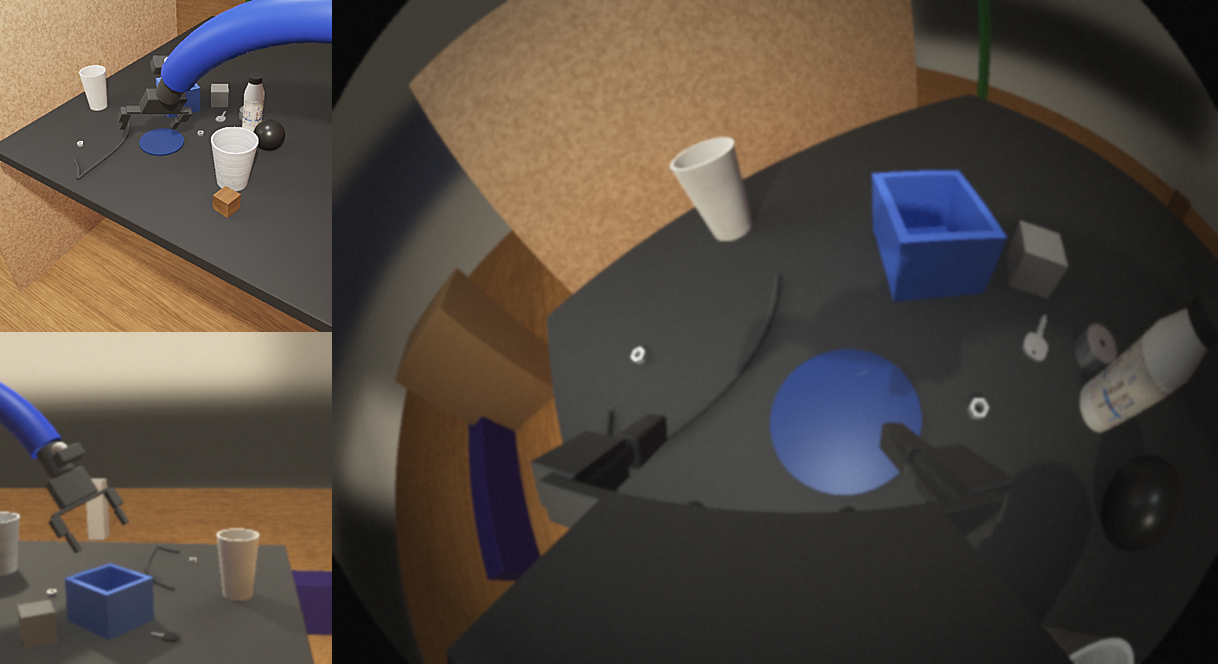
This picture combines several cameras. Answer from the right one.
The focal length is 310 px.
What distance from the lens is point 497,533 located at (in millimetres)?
653

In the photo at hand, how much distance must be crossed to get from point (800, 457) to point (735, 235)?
235mm

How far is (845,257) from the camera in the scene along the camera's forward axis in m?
0.274

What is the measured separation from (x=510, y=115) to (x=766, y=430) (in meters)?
0.550

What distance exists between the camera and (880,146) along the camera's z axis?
380mm

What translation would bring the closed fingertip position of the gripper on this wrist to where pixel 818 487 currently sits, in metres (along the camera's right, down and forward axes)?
(0.028, 0.049, 0.037)

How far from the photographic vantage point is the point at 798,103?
51.4cm

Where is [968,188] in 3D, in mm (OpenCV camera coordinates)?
(162, -119, 201)

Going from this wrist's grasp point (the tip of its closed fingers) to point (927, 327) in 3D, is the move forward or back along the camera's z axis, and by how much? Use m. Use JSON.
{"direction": "forward", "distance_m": 0.081}

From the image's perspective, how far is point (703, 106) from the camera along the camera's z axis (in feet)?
1.408

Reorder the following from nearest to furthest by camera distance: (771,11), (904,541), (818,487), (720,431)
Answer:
(904,541)
(818,487)
(720,431)
(771,11)

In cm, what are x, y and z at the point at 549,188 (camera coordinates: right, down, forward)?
(-37.0, -23.5, 37.2)

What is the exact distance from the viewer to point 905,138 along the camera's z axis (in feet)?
1.257

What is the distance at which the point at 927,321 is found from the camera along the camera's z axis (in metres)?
0.220

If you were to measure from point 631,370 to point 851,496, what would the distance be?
0.699 feet

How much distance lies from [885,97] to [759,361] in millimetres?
786

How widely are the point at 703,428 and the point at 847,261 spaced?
18.9cm

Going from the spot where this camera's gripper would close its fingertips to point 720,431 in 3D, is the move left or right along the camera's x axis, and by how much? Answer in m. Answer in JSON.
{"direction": "left", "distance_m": 0.039}

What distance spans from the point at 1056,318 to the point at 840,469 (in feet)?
0.749

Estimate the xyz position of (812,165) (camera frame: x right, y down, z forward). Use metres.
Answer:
(0.052, -0.230, 0.379)

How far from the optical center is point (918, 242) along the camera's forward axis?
18.3cm

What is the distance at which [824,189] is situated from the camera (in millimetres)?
340

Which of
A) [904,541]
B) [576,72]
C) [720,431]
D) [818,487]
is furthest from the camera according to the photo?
[576,72]

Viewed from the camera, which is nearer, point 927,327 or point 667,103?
point 927,327

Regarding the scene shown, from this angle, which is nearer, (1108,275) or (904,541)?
(904,541)

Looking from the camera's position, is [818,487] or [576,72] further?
[576,72]

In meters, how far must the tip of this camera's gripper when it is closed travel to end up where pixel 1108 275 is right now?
0.383
